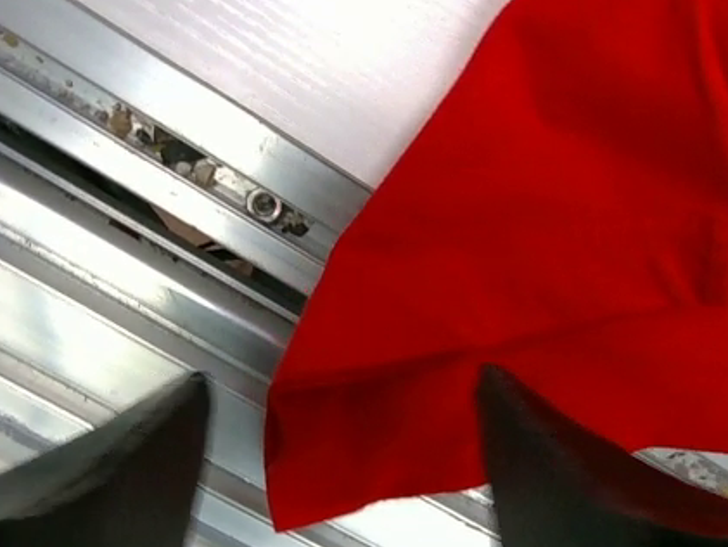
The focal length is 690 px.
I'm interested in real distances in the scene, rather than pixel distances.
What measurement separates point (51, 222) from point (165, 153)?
0.034 metres

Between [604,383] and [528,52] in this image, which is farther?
[604,383]

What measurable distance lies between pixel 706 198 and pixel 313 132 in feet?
0.294

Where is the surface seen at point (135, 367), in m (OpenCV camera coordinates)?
(-0.059, 0.025, 0.177)

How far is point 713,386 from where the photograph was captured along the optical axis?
167 millimetres

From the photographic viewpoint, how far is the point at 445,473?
0.177m

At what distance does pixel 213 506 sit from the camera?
0.188m

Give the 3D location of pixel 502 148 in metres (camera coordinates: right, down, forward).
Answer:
(0.031, -0.028, 0.153)

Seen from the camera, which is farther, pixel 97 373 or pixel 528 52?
pixel 97 373

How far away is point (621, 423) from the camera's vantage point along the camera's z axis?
172 mm

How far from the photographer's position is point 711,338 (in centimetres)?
16.3

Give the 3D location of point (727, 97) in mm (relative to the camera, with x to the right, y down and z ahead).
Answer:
(77, -37, 145)

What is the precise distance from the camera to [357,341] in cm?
16.8

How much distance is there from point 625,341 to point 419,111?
0.074 metres

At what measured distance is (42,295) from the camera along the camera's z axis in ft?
0.563

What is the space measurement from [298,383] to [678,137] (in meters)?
0.105

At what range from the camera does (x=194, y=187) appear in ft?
0.534

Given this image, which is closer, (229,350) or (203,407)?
(203,407)

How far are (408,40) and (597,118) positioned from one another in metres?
0.045

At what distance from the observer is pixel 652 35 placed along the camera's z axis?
14.3 cm

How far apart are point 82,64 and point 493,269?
0.345 ft
